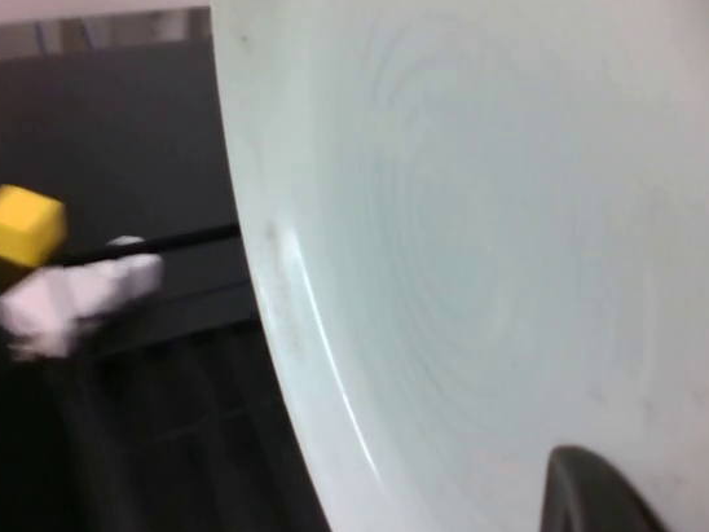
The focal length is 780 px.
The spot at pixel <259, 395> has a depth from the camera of 19.9 inches.
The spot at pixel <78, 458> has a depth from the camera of 17.6 inches.
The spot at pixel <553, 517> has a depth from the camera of 4.4 inches.
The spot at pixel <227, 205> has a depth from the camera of 24.1 inches.
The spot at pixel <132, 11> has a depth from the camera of 31.3 inches.
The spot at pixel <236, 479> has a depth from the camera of 18.3 inches.
